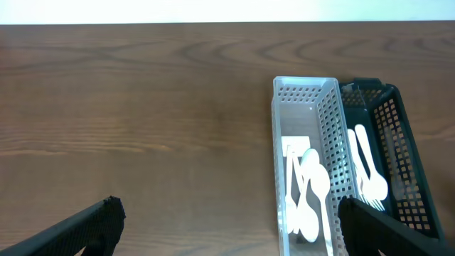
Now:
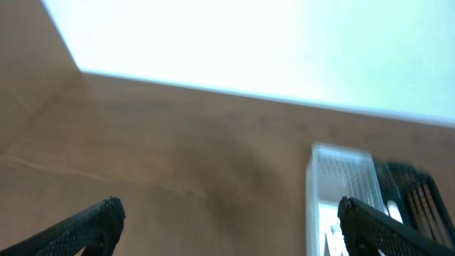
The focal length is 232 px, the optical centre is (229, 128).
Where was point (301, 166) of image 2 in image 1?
[265, 97]
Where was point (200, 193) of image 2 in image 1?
[160, 147]
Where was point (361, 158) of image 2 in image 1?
[326, 80]
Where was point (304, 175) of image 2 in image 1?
[269, 106]
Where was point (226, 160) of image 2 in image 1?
[182, 105]
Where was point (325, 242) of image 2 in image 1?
[292, 172]
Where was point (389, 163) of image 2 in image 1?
[356, 82]
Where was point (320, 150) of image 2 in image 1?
[281, 79]
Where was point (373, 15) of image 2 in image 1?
out of view
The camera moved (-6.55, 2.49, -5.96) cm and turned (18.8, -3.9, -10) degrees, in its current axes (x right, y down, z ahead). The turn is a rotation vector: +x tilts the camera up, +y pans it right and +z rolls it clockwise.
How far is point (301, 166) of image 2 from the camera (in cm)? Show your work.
Match in image 1: (265, 97)
Lens distortion: small
Without the rotation = (265, 97) rotated by (-18.8, 3.9, 10) degrees = (280, 182)
Shift in x = 280 - 301 = -21 px
Pixels from centre = 280 - 229 = 51 px
Depth = (focal length * move right - pixels from centre * move ahead) / shift = (232 * (-6.55) - 51 * (-5.96)) / (-21) = (-1519.6 - (-303.96)) / (-21) = -1215.64 / (-21) = 57.9 cm
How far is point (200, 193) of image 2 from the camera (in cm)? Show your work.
Match in image 1: (160, 147)
Lens distortion: small
Without the rotation = (160, 147) rotated by (-18.8, 3.9, 10) degrees = (163, 215)
Shift in x = 163 - 200 = -37 px
Pixels from centre = 163 - 229 = -66 px
Depth = (focal length * move right - pixels from centre * move ahead) / shift = (232 * (-6.55) - (-66) * (-5.96)) / (-37) = (-1519.6 - 393.36) / (-37) = -1912.96 / (-37) = 51.7 cm
